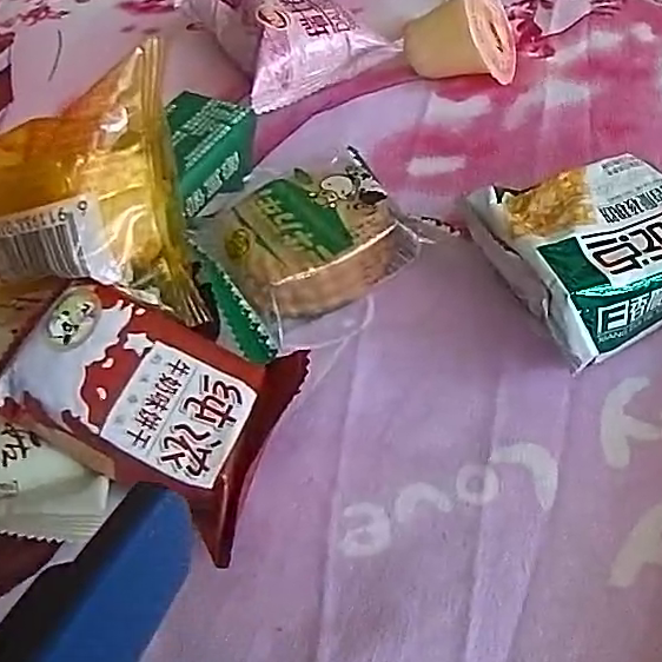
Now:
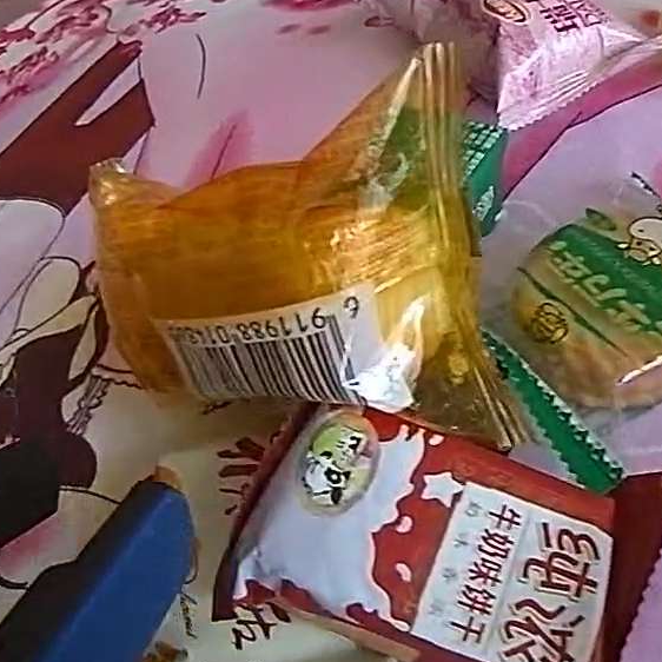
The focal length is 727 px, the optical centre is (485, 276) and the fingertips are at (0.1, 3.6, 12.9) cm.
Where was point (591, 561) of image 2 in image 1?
[234, 404]
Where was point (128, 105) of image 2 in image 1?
out of view
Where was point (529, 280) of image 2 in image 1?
[235, 214]
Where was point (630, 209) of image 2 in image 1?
[330, 169]
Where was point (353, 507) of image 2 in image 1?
[77, 348]
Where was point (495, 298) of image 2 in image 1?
[215, 229]
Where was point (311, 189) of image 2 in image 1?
[67, 130]
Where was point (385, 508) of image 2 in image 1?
[97, 350]
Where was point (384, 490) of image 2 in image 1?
[99, 339]
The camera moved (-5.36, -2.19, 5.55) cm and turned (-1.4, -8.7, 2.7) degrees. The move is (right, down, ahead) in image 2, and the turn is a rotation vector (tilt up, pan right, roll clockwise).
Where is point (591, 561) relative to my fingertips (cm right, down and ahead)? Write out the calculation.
Same point in image 1: (234, 404)
Lens distortion: too large to triangulate
Depth by eye ~ 12.4 cm
Right of the camera ~ 1.9 cm
Down from the camera ~ 5.2 cm
Offset = (right, down, depth) - fingertips = (1.9, 5.2, 12.4) - (0.1, 3.6, 12.9) = (1.8, 1.6, -0.5) cm
Between the fingers? maybe
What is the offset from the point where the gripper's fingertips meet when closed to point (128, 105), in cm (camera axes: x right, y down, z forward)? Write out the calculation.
Same point in image 1: out of view, so can't triangulate
Depth by eye ~ 26.9 cm
Right of the camera ~ -14.8 cm
Down from the camera ~ -7.1 cm
Offset = (right, down, depth) - fingertips = (-14.8, -7.1, 26.9) - (0.1, 3.6, 12.9) = (-14.9, -10.7, 14.0) cm
Between the fingers? no
